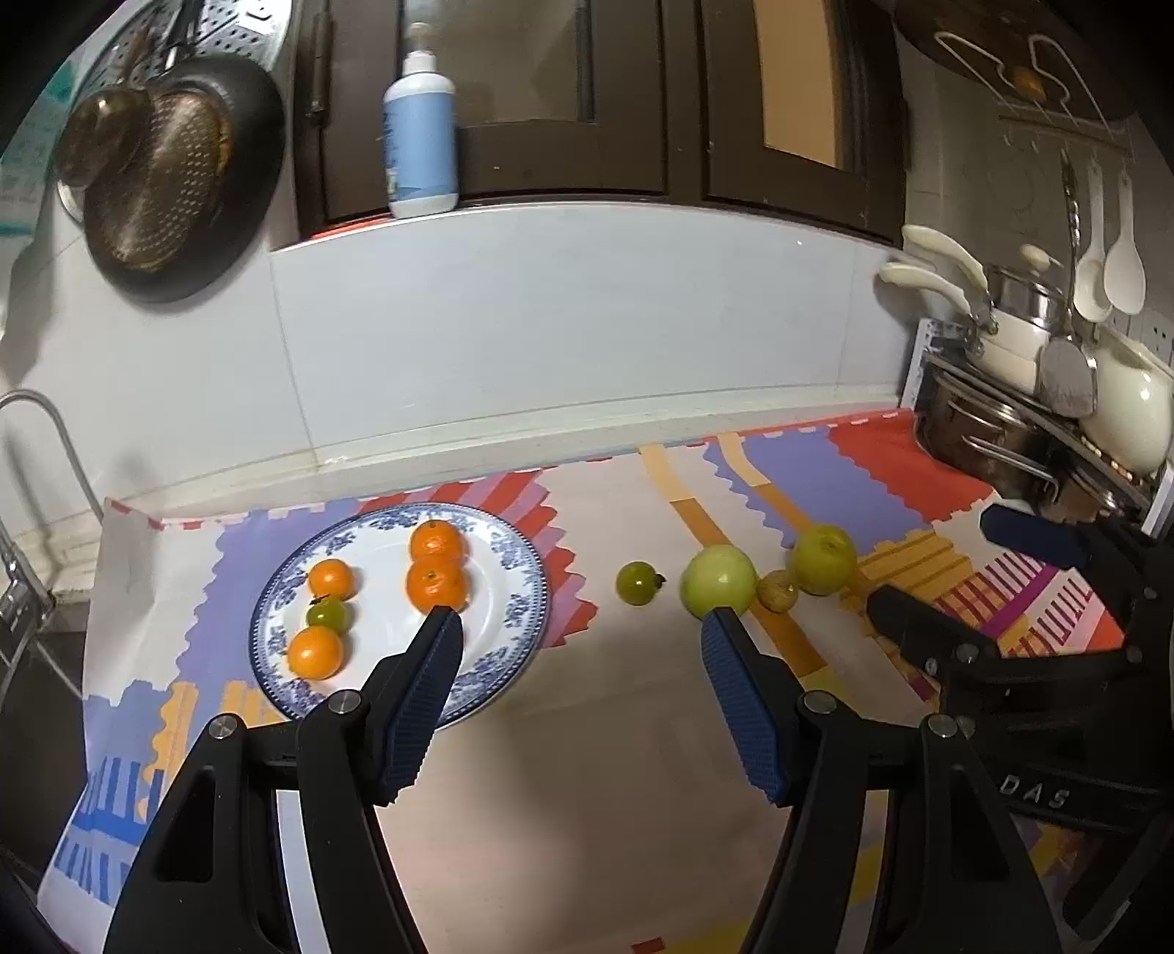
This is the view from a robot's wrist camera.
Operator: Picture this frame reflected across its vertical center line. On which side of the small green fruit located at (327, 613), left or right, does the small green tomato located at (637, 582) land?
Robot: Left
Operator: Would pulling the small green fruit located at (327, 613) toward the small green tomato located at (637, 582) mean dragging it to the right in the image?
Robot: Yes
